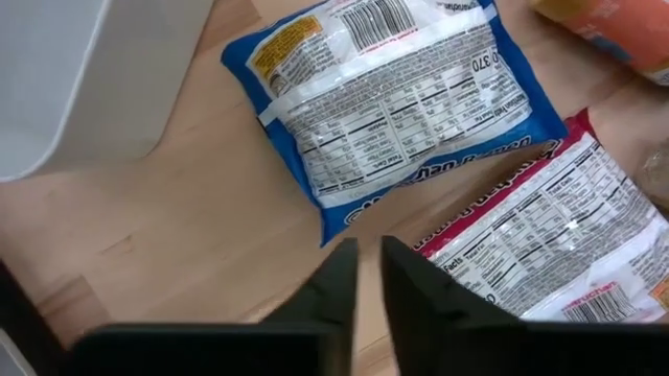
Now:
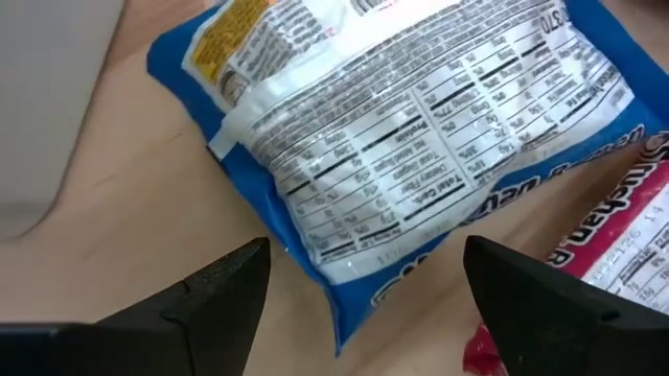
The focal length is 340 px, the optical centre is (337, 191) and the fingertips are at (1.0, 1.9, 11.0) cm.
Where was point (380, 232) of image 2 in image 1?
[352, 181]
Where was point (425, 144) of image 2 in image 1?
[384, 134]
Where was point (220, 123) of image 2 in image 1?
[266, 105]
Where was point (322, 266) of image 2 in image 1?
[319, 197]
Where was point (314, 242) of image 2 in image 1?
[315, 183]
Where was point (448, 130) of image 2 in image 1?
[399, 127]
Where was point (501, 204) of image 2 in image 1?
[432, 174]
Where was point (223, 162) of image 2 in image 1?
[266, 128]
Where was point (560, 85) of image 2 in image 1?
[475, 107]
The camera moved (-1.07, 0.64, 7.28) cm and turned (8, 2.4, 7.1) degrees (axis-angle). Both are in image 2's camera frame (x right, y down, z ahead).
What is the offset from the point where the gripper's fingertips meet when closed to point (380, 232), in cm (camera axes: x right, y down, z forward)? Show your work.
Same point in image 1: (352, 181)
Lens distortion: small
With the camera's turn undone = (352, 181) rotated by (-8, -2.4, -7.1) degrees = (339, 228)
Shift in x = 339 − 380 = -41 px
Pixels from centre = 339 − 337 = 2 px
Depth = (focal length × move right − pixels from centre × move ahead) ÷ shift = (340 × (-1.07) − 2 × 7.28) ÷ (-41) = (-363.8 − 14.56) ÷ (-41) = -378.36 ÷ (-41) = 9.2 cm
Right of the camera = (x − centre x) × depth ÷ focal length = (380 − 337) × 9.2 ÷ 340 = 1.2 cm
Down from the camera = (y − centre y) × depth ÷ focal length = (232 − 191) × 9.2 ÷ 340 = 1.1 cm
Offset = (right, down, depth) − fingertips = (1.2, 1.1, 9.2) − (1.0, 1.9, 11.0) = (0.2, -0.8, -1.8) cm
Would the fingertips close on that exact spot? maybe
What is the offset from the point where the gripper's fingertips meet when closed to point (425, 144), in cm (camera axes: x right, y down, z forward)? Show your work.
Same point in image 1: (384, 134)
Lens distortion: small
With the camera's turn undone = (384, 134) rotated by (-8, -2.4, -7.1) degrees = (365, 178)
Shift in x = 365 − 425 = -60 px
Pixels from centre = 365 − 337 = 28 px
Depth = (focal length × move right − pixels from centre × move ahead) ÷ shift = (340 × (-1.07) − 28 × 7.28) ÷ (-60) = (-363.8 − 203.84) ÷ (-60) = -567.64 ÷ (-60) = 9.5 cm
Right of the camera = (x − centre x) × depth ÷ focal length = (425 − 337) × 9.5 ÷ 340 = 2.5 cm
Down from the camera = (y − centre y) × depth ÷ focal length = (144 − 191) × 9.5 ÷ 340 = -1.3 cm
Offset = (right, down, depth) − fingertips = (2.5, -1.3, 9.5) − (1.0, 1.9, 11.0) = (1.5, -3.2, -1.5) cm
Would the fingertips close on that exact spot? no
